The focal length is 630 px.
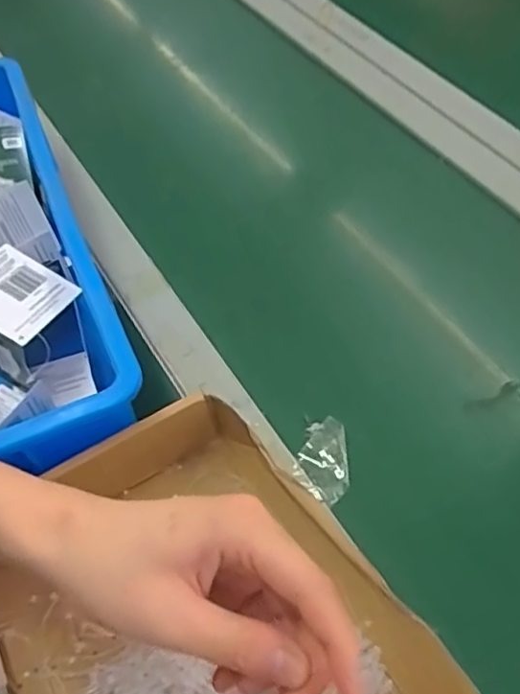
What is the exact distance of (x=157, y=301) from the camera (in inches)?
20.90

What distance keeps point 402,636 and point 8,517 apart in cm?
21.2

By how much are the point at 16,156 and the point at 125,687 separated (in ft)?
1.363

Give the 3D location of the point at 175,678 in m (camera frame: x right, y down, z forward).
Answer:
(-0.046, 0.183, 0.333)

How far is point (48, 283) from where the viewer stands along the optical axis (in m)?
0.464

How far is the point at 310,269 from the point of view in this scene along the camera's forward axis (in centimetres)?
122.5

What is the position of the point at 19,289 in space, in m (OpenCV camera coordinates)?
(-0.172, -0.038, 0.459)

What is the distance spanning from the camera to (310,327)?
1.243 m

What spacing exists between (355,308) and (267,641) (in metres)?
0.951

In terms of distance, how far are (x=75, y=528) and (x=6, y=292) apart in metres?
0.240

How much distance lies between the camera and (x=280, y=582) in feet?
0.785

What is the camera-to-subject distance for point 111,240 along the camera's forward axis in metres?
0.582

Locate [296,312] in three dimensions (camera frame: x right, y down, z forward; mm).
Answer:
(72, -57, 1254)

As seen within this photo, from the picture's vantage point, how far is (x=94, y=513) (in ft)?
0.897

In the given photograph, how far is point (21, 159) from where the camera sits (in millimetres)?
535

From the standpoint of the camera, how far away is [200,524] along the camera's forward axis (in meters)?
0.248
